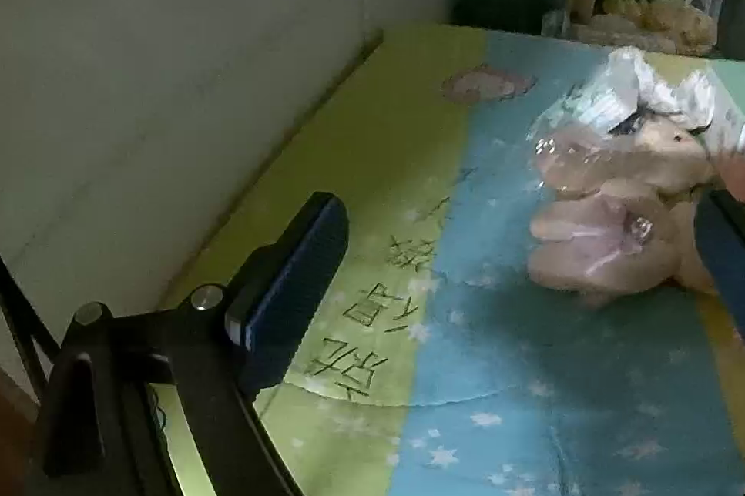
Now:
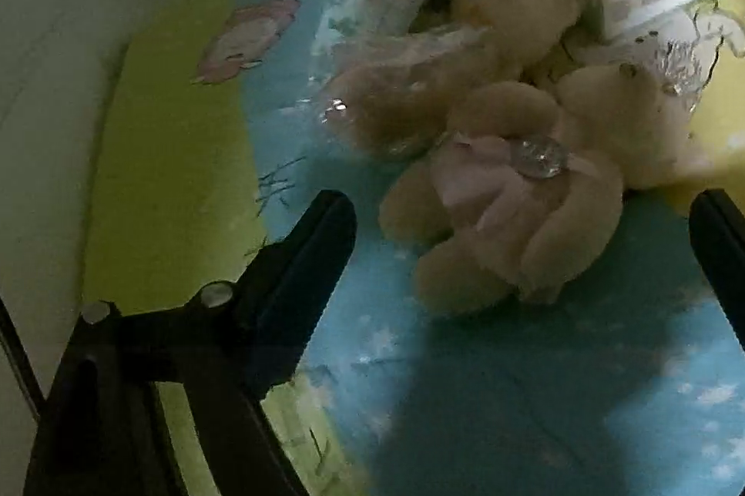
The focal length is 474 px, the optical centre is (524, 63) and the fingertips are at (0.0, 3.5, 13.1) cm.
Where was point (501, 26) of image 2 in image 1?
[662, 160]
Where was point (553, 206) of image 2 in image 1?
[627, 253]
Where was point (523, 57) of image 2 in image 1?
[663, 184]
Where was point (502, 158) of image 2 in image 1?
[618, 218]
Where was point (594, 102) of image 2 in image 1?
[684, 221]
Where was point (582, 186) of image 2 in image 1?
[650, 254]
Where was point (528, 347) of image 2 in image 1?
[568, 326]
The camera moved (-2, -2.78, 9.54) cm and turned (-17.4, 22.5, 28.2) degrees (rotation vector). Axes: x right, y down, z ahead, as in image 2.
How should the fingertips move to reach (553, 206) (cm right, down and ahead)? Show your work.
Same point in image 1: (627, 253)
Lens distortion: noticeable, but triangulation still works here
Without the rotation = (627, 253) rotated by (17.4, -22.5, -28.2) degrees = (481, 80)
Disparity in y = 80 - 206 = -126 px
Pixels from centre = 80 - 63 = 17 px
Depth = (focal length × move down - pixels from centre × move ahead) / disparity = (474 × (-2.78) - 17 × 9.54) / (-126) = (-1317.72 - 162.18) / (-126) = -1479.9 / (-126) = 11.7 cm
Right of the camera = (x - centre x) × depth / focal length = (553 - 524) × 11.7 / 474 = 0.7 cm
Down from the camera = (y - centre y) × depth / focal length = (206 - 63) × 11.7 / 474 = 3.5 cm
From the fingertips = (right, down, depth) - fingertips = (0.7, 3.5, 11.7) - (0.0, 3.5, 13.1) = (0.7, 0.0, -1.4) cm
Between the fingers? yes
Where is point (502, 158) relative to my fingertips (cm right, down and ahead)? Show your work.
Same point in image 1: (618, 218)
Lens distortion: small
Without the rotation = (618, 218) rotated by (17.4, -22.5, -28.2) degrees = (460, 57)
Disparity in y = 57 - 158 = -101 px
Pixels from centre = 57 - 63 = -6 px
Depth = (focal length × move down - pixels from centre × move ahead) / disparity = (474 × (-2.78) - (-6) × 9.54) / (-101) = (-1317.72 - (-57.24)) / (-101) = -1260.48 / (-101) = 12.5 cm
Right of the camera = (x - centre x) × depth / focal length = (502 - 524) × 12.5 / 474 = -0.6 cm
Down from the camera = (y - centre y) × depth / focal length = (158 - 63) × 12.5 / 474 = 2.5 cm
From the fingertips = (right, down, depth) - fingertips = (-0.6, 2.5, 12.5) - (0.0, 3.5, 13.1) = (-0.6, -1.0, -0.6) cm
Between the fingers? maybe
